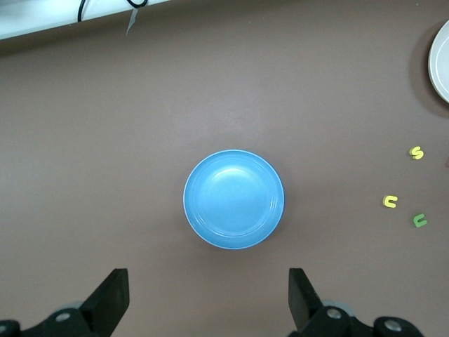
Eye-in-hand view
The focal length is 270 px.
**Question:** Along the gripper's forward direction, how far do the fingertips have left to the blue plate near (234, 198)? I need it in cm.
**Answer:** 38.7 cm

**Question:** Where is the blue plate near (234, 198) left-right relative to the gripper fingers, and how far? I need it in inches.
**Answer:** Right 1.0 in

